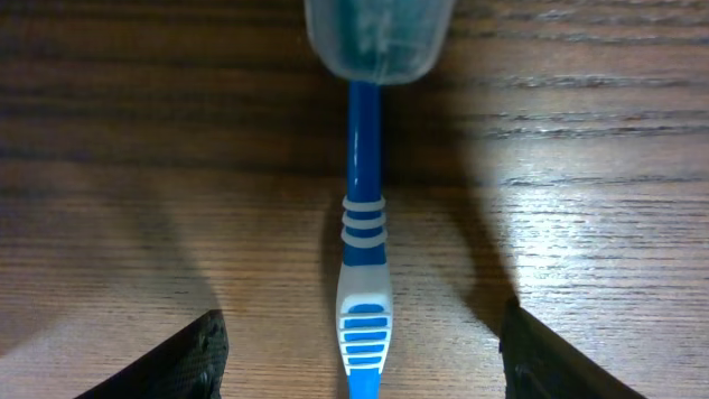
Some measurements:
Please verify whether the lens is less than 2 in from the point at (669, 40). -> No.
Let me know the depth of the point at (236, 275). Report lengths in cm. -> 9.1 cm.
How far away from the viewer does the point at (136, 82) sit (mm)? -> 68 mm.
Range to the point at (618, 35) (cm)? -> 6.2 cm.
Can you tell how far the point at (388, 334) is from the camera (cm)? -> 8.6 cm.
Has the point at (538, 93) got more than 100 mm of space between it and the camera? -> No.
